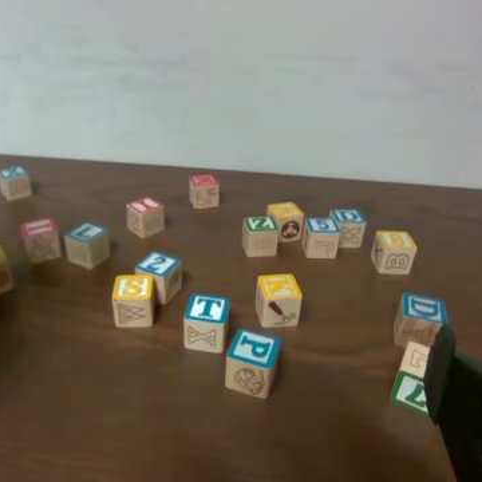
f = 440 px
1. Discarding the one that sits lower in the picture, which of the green-bordered cube at pixel 259,225 or the block at pixel 253,352 is kept?
Options: the green-bordered cube | the block
the green-bordered cube
2. If this shot were printed on clear film and looked at from the front, would the paler cube at pixel 86,238 appear on the left or right of the block at pixel 253,352?
Options: right | left
left
3. After a quarter turn clockwise of the image, which of the green-bordered cube at pixel 259,225 or the block at pixel 253,352 lies closer to the left edge?
Options: the block | the green-bordered cube
the block
4. If objects are stored in an array ordered by image column, with index 0 at the left, which gets the last index: the paler cube at pixel 86,238 or the green-bordered cube at pixel 259,225?
Options: the green-bordered cube | the paler cube
the green-bordered cube
5. In the OpenGL convention, where the camera looks down the negative z axis, which object has a z value nearer to zero, the block at pixel 253,352 or the green-bordered cube at pixel 259,225?
Options: the green-bordered cube | the block
the block
